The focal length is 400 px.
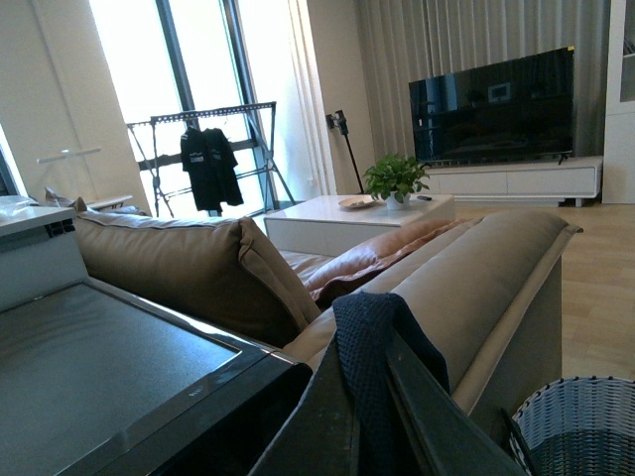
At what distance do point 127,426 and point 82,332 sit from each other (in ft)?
0.77

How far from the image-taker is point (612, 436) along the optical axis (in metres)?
0.88

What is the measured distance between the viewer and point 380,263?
3.314 ft

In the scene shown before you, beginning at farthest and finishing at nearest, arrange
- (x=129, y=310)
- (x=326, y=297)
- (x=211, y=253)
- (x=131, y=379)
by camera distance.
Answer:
1. (x=326, y=297)
2. (x=211, y=253)
3. (x=129, y=310)
4. (x=131, y=379)

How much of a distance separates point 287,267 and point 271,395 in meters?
0.51

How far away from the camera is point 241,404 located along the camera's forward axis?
0.28 metres

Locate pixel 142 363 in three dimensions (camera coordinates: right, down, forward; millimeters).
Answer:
(-167, 115, 376)

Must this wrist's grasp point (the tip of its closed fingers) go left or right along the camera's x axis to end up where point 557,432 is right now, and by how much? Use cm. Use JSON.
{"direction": "right", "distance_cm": 54.0}

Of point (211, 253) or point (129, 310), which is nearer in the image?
point (129, 310)

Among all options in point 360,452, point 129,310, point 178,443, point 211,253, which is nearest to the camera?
point 360,452

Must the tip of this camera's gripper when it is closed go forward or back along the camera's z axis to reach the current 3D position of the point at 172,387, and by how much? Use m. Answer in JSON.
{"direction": "forward", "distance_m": 0.223}

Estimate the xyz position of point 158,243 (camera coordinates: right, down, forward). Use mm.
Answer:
(-329, 0, 818)

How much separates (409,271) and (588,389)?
49.2 cm

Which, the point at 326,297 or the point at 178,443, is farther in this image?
the point at 326,297

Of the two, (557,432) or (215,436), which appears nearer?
(215,436)

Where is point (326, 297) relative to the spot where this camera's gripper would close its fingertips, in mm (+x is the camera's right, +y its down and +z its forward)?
(18, 136, 1030)

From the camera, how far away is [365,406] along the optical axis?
0.07 meters

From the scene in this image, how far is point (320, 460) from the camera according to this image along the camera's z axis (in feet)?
0.19

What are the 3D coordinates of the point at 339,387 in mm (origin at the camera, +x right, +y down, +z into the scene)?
(4, 26, 70)

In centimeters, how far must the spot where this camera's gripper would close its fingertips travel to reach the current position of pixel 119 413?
28.5

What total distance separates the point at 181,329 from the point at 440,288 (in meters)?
0.46

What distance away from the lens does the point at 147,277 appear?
815 millimetres

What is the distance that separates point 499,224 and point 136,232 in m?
0.88

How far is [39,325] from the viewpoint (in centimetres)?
51.5

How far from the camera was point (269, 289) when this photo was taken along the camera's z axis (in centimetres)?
72.2

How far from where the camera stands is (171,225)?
0.83 m

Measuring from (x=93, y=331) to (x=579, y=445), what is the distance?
3.434ft
